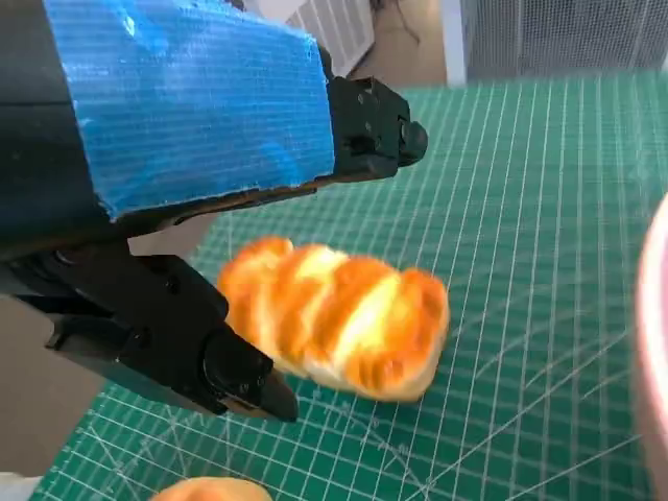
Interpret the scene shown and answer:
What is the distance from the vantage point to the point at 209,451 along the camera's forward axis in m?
0.190

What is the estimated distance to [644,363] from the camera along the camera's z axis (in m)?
0.070

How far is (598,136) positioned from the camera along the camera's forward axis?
24.2cm

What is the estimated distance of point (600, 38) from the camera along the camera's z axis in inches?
42.68

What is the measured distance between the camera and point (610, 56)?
1104 mm

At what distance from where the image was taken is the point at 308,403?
191mm

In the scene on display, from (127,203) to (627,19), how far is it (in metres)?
1.368

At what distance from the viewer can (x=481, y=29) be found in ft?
4.020

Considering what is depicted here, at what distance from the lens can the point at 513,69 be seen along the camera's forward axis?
1257mm

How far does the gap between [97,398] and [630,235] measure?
29.2 cm

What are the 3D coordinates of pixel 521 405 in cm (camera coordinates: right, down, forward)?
(7.6, 6.1, 16.4)

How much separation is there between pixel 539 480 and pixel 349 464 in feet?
0.235

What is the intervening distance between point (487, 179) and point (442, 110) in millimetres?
84

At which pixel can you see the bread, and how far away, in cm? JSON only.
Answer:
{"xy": [339, 318], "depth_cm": 16.5}

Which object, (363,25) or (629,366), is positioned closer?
(629,366)

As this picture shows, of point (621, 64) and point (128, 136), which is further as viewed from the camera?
point (621, 64)

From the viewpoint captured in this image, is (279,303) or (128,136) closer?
(128,136)

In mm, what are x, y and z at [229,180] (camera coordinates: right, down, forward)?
(-17, -12, 68)
